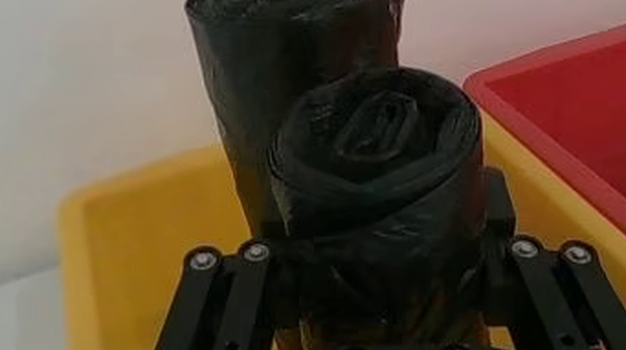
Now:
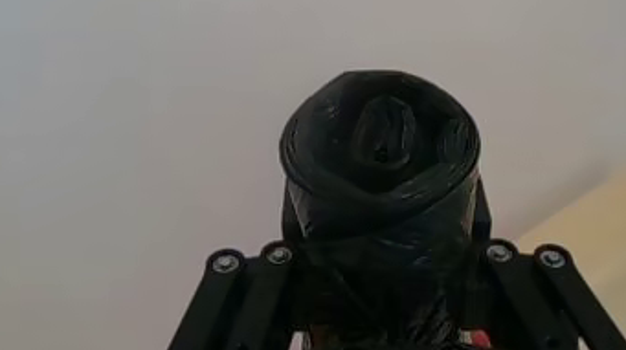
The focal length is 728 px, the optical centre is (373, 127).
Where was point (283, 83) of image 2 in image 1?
out of view
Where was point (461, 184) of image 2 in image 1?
moved
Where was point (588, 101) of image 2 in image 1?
out of view
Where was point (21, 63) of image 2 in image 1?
out of view
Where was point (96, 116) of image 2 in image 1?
out of view
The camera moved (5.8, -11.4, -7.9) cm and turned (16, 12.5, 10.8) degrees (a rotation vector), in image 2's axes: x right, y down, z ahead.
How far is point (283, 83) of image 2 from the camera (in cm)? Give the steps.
Match in image 1: out of view, so can't triangulate
Depth by eye ≈ 49.0 cm
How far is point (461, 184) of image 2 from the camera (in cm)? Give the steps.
Match in image 1: it moved, so can't triangulate
Depth by eye ≈ 14.4 cm
